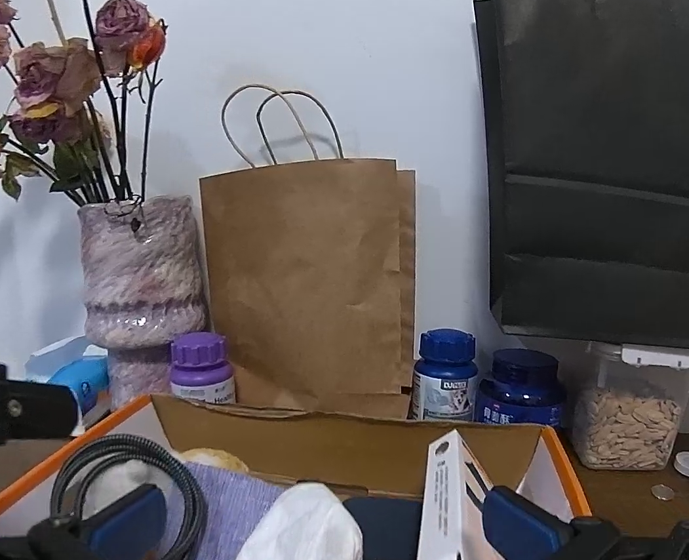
Estimate the distance between the camera and point x=91, y=417. (Unit: cm) 45.2
If you stretched a string from point x=220, y=309 straight to point x=276, y=191, how long would it be in cm? 13.6
Which is further into the scene, point x=220, y=309 or point x=122, y=159? point x=220, y=309
